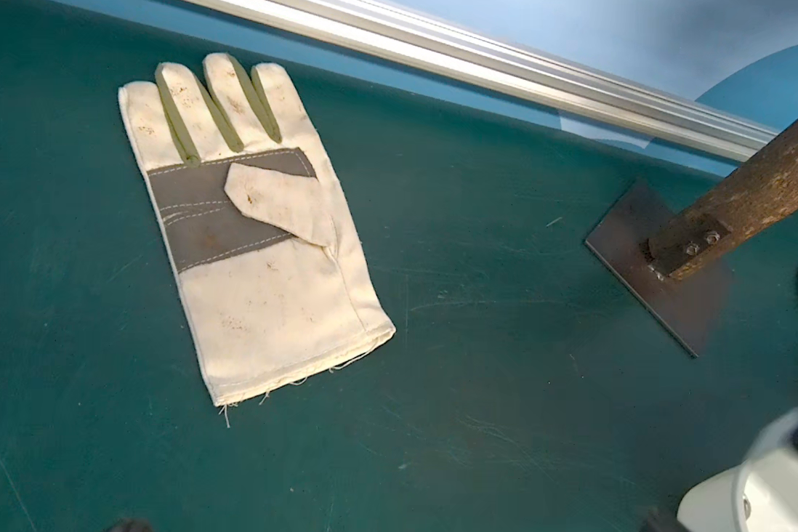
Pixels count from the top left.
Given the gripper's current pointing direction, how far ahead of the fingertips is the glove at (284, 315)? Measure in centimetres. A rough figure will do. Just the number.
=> 20
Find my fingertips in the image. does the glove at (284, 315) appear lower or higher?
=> Higher
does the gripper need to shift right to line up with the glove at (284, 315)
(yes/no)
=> No
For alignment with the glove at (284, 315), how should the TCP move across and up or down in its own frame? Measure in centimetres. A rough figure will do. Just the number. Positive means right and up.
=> (-7, -10)
